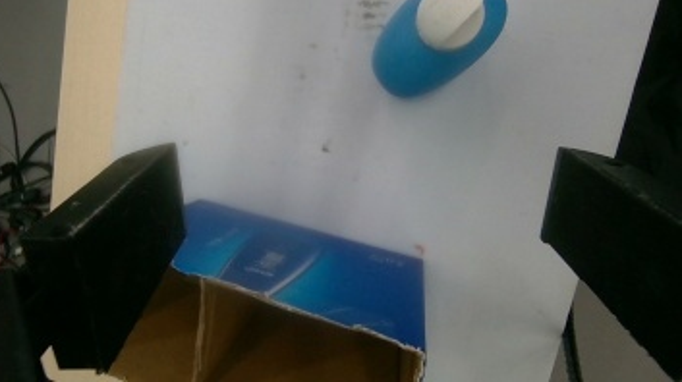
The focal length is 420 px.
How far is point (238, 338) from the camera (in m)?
0.376
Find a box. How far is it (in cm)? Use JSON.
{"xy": [288, 303], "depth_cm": 27.3}
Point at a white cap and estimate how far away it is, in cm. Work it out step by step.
Pixel: (449, 20)
Endpoints: (418, 15), (483, 15)
Size in the image = 483 - 418 = 65 px
True size ~ 3.1 cm
Depth = focal length * true size / size in the image = 420 * 3.1 / 65 = 20.0 cm
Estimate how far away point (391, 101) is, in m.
0.402
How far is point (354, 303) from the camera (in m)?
0.293
